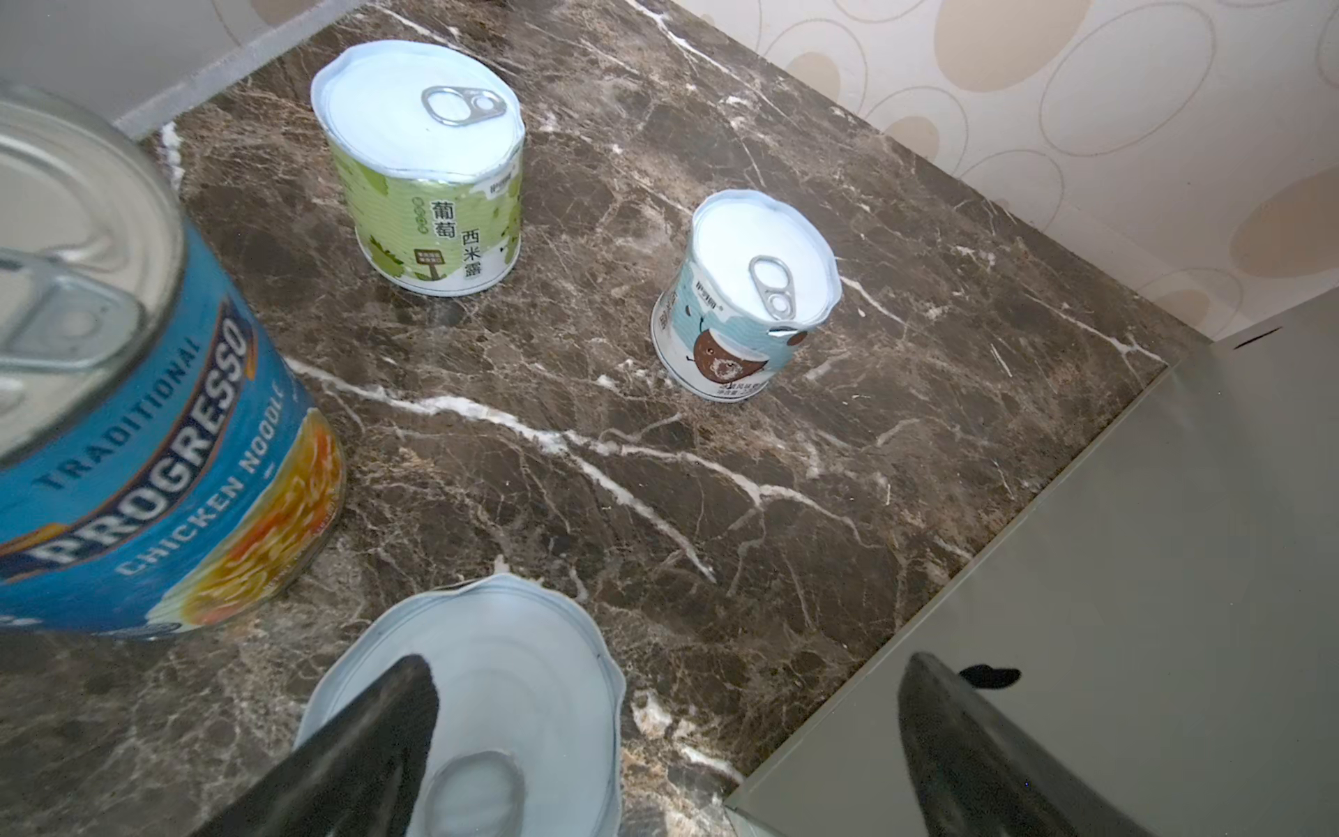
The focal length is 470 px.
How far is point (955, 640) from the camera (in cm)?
22.8
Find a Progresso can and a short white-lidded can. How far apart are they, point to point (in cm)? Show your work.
Progresso can: pixel (174, 466), depth ≈ 9.2 cm
Short white-lidded can: pixel (755, 289), depth ≈ 20.2 cm
Offset across the image ≈ 14.9 cm
Depth offset = 20.2 − 9.2 = 11.0 cm
Total distance = √(offset across the image² + depth offset²) = √(14.9² + 11.0²) = 18.5 cm
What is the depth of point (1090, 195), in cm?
44.8
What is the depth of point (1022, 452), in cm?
30.6
